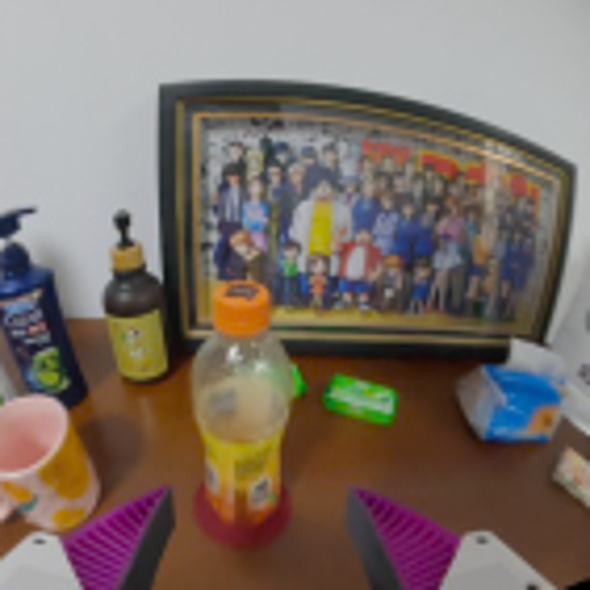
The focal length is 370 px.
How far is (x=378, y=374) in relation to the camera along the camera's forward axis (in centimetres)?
48.7

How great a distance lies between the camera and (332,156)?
0.434 metres

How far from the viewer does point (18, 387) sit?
0.385 metres

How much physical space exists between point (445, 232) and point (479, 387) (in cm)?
21.1

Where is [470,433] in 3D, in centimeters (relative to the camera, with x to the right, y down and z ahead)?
(22.5, 16.2, 39.6)

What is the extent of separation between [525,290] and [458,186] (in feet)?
0.705

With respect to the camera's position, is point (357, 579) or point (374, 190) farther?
point (374, 190)

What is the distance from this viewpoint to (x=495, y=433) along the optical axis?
371 millimetres

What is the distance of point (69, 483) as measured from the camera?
0.746 feet

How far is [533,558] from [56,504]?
459 mm

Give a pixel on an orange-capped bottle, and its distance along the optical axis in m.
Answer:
(240, 416), 0.198 m

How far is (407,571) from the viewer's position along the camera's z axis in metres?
0.077

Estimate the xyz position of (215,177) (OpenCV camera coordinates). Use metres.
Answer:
(-0.094, -0.147, 0.428)

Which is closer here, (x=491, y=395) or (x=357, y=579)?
(x=357, y=579)

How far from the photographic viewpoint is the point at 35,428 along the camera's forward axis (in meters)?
0.269

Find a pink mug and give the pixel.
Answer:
[27,462]

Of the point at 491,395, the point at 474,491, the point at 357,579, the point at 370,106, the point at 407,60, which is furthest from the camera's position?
the point at 407,60

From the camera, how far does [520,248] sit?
493mm

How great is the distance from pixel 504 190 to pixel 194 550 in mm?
589
